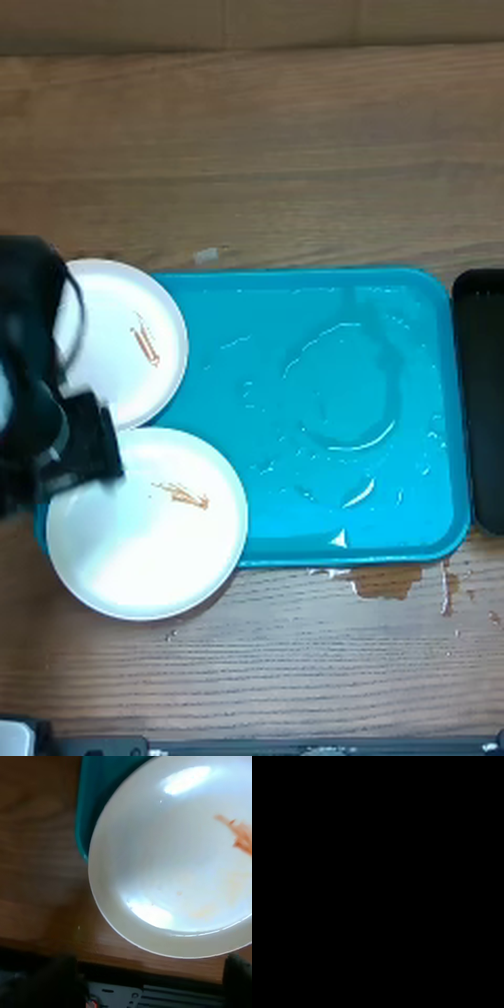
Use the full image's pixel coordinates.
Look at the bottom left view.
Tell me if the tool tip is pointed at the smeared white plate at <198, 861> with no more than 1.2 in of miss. no
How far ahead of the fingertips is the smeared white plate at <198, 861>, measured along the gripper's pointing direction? 4.4 in
